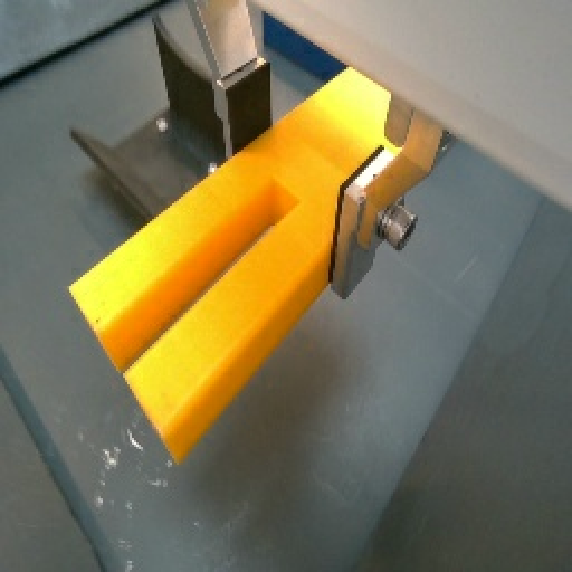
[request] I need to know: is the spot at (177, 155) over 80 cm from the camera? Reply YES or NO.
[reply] NO
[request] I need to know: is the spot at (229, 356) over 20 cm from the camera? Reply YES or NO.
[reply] NO
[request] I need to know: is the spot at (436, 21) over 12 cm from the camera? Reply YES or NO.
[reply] NO
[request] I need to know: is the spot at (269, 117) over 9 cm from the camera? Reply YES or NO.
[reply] YES
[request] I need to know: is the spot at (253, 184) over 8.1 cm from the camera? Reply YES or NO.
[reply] YES
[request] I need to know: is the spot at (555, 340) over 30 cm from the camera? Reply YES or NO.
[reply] NO
